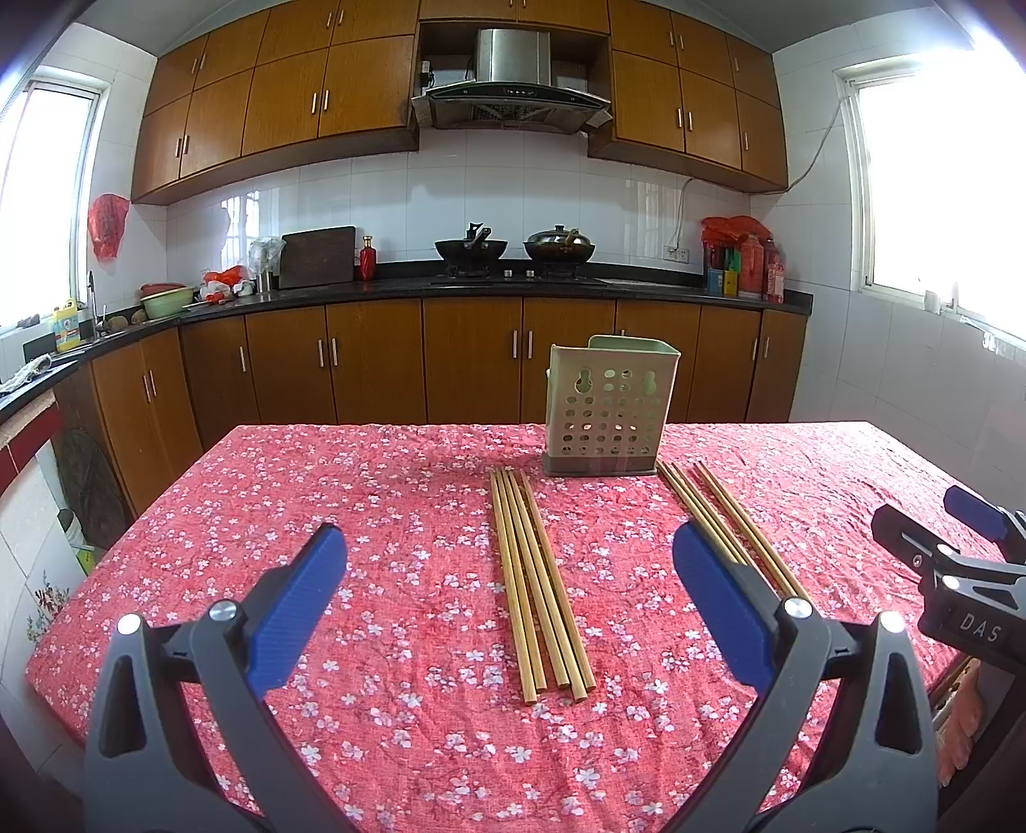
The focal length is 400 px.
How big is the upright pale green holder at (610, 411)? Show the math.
Physical span ≈ 15.6 cm
Edge pixels: (609, 476), (615, 335)
Span in pixels = √((615 − 609)² + (476 − 335)²) = 141 px
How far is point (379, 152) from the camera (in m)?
1.560
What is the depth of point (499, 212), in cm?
179.6
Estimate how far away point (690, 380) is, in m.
1.655
